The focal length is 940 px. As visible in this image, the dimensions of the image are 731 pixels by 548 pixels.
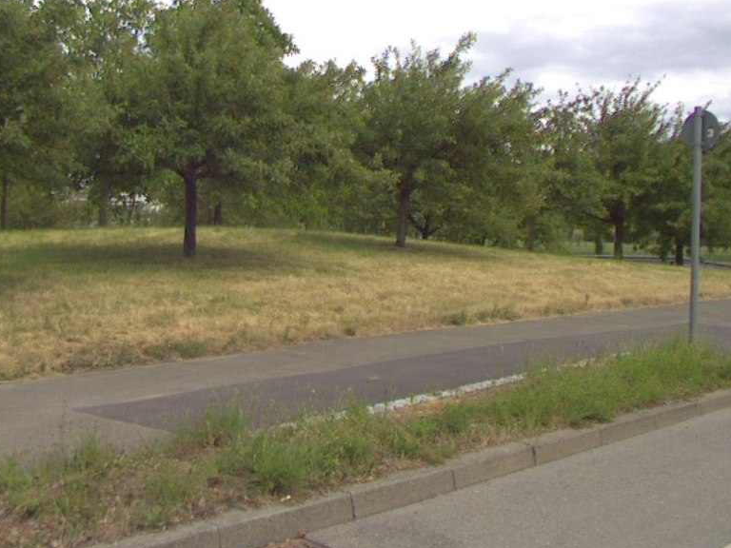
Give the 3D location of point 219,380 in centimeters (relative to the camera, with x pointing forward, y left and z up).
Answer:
(872, 136, -95)

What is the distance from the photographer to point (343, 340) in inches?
477

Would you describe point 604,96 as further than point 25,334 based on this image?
Yes

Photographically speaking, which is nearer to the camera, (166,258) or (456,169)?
(166,258)

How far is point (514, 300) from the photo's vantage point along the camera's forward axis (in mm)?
16605

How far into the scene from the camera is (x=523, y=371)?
917 centimetres

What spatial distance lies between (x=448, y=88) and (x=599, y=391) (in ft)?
53.1

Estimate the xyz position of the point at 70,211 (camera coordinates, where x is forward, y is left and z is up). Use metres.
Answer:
(47.32, 15.24, 3.10)

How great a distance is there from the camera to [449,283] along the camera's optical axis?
18254 mm

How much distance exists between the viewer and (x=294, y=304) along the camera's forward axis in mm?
13958

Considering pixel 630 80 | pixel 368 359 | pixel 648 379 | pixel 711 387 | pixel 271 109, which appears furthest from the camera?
pixel 630 80

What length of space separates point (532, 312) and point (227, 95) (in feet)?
20.7

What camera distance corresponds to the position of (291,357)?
1054 centimetres

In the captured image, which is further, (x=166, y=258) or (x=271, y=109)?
(x=166, y=258)

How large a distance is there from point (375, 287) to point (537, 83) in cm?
818

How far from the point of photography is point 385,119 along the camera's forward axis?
73.8 feet

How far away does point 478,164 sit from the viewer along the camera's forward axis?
23.7 metres

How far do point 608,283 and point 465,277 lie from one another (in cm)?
366

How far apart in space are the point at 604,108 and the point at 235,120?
23.4 metres

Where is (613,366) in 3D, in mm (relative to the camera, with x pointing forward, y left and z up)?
(9461, -2244, -821)

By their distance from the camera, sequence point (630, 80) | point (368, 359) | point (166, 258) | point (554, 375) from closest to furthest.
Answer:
point (554, 375), point (368, 359), point (166, 258), point (630, 80)

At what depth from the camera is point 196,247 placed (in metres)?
18.4

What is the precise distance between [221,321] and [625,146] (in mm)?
26935
